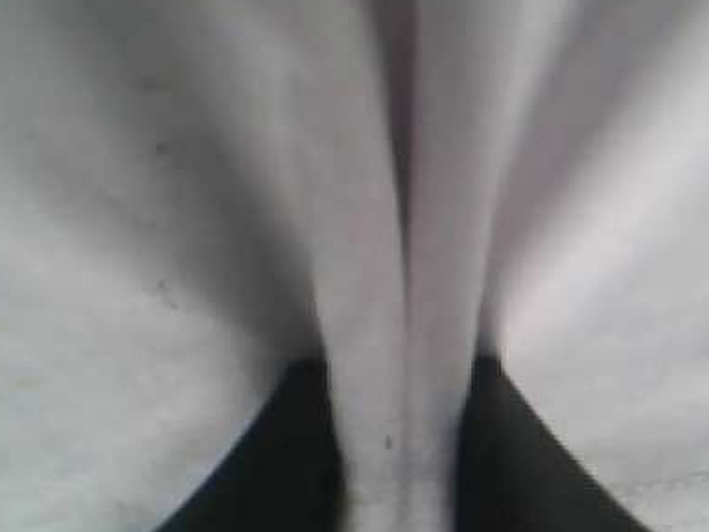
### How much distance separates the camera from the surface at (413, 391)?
12.0 cm

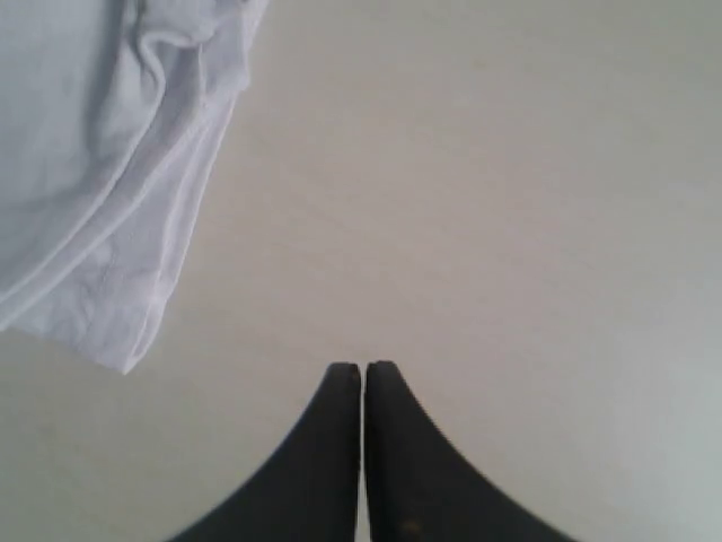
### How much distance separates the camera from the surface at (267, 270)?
23.5 cm

